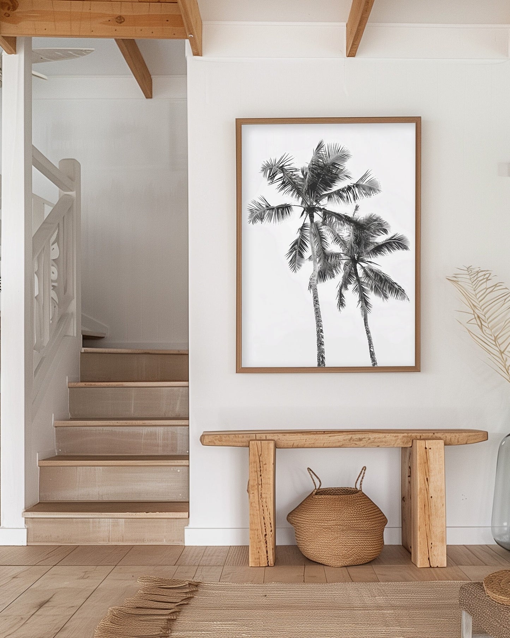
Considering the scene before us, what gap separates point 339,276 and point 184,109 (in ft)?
8.17

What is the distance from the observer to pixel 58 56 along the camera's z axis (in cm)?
368

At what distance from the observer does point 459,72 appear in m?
3.11

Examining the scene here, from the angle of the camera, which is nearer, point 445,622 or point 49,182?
point 445,622

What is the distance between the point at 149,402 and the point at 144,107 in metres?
2.52

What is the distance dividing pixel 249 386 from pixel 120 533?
959 millimetres

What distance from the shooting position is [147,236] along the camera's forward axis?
191 inches

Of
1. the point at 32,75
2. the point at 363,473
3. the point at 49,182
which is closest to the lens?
the point at 363,473

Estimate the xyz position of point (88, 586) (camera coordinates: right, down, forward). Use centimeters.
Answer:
(-66, 106, 241)

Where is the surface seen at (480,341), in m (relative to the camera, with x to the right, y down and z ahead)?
(1.14, 0.11, 3.08)

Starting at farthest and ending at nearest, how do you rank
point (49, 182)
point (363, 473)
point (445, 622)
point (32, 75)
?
point (49, 182)
point (32, 75)
point (363, 473)
point (445, 622)

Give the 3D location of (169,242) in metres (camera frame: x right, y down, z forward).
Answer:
(-0.68, -0.62, 4.86)

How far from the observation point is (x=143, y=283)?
484cm

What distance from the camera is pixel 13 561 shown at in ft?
9.03

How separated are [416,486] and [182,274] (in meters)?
2.72

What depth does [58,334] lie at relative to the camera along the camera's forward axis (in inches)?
144

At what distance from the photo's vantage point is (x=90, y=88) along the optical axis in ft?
15.8

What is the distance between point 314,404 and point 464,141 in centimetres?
155

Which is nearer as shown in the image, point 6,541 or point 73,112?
point 6,541

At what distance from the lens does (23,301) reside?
10.2ft

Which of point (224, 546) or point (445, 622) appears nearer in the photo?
point (445, 622)

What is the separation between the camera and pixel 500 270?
3.09m

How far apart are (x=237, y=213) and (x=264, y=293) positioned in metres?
0.42
